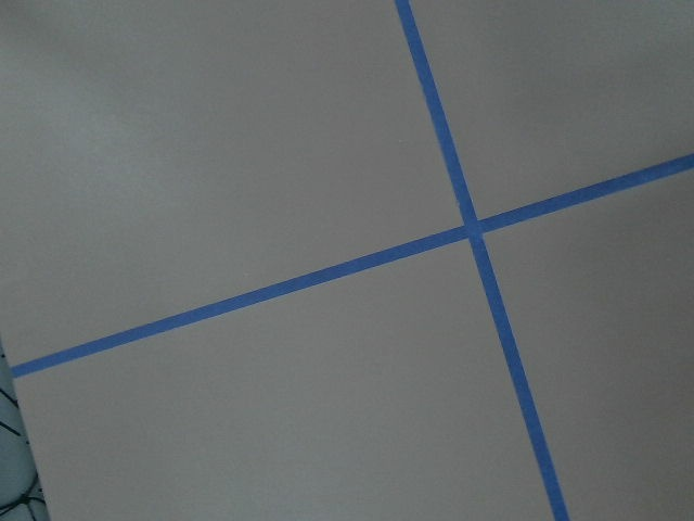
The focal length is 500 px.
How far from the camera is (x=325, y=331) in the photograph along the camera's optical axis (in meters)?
0.39

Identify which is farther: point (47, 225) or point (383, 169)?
point (47, 225)

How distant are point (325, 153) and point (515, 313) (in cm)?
18.3

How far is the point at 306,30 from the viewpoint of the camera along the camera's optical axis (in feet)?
1.26

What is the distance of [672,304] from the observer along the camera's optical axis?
348mm

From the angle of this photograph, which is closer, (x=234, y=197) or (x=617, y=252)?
(x=617, y=252)

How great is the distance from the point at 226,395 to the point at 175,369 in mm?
47

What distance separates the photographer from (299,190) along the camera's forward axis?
1.266ft

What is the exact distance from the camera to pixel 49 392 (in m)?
0.42

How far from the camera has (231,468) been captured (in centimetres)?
39.7

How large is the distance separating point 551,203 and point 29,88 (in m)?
0.43

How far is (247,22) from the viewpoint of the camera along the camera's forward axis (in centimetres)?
39.0

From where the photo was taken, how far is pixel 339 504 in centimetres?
38.5

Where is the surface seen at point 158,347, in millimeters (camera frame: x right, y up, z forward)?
(-151, -68, 405)

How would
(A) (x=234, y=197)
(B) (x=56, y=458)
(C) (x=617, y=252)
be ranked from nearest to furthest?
(C) (x=617, y=252) → (A) (x=234, y=197) → (B) (x=56, y=458)

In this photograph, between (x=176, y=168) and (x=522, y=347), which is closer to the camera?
(x=522, y=347)

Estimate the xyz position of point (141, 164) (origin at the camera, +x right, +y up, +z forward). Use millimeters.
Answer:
(-165, 79, 405)

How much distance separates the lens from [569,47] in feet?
1.17

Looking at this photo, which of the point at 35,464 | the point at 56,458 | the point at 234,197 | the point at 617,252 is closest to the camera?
the point at 617,252

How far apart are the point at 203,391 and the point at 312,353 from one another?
95mm

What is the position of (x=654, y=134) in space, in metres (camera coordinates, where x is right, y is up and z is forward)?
(0.213, 0.089, 0.348)

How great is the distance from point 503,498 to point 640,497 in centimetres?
9.4

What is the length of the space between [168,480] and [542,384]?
301 millimetres
